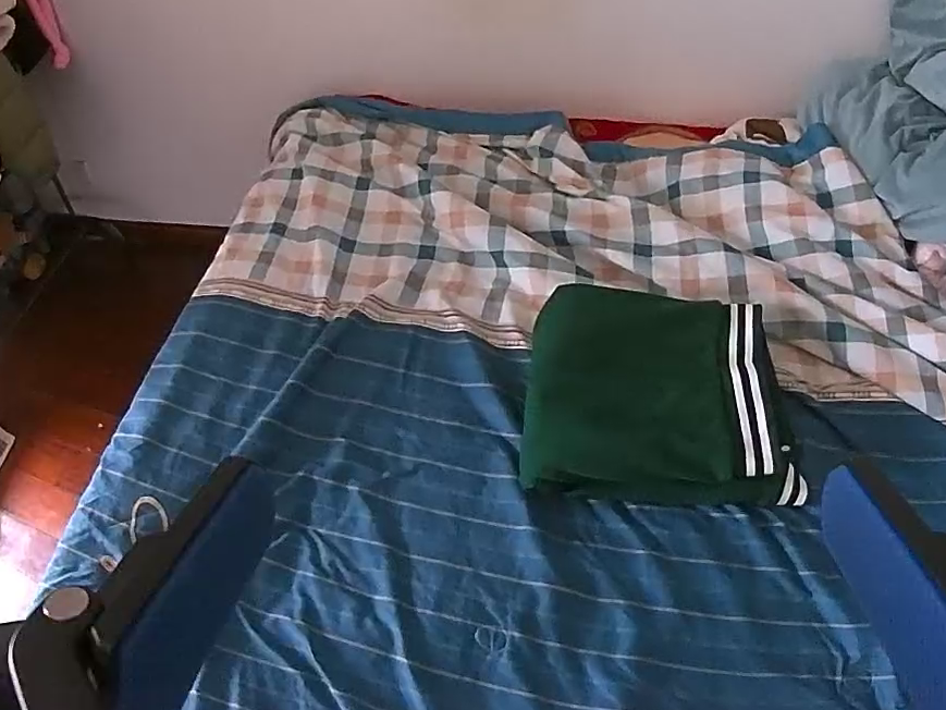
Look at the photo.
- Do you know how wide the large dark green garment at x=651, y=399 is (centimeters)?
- Close to 28.6 centimeters.
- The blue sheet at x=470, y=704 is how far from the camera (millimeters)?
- Somewhere near 499 millimeters.
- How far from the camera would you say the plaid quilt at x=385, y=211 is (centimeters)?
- Maybe 98.3 centimeters.
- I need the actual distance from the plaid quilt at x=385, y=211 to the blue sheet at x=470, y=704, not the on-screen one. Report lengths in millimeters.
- I get 696 millimeters.
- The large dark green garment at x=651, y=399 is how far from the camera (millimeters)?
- About 720 millimeters.
